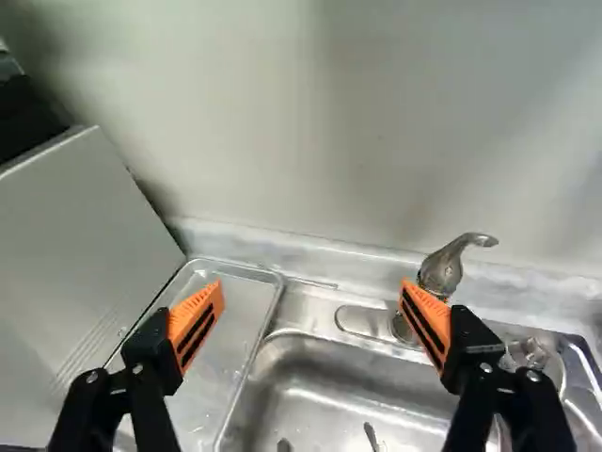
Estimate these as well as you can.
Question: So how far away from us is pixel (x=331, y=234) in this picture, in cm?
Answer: It's 42 cm away.

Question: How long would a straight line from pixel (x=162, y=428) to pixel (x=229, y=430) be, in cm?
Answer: Approximately 30 cm.

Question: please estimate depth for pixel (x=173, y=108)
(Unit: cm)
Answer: 32 cm, roughly.

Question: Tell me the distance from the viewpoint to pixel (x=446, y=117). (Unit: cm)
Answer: Roughly 25 cm.

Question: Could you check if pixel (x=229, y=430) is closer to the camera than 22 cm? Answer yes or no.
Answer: no

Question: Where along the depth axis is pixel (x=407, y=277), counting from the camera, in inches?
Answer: That's 16 in.

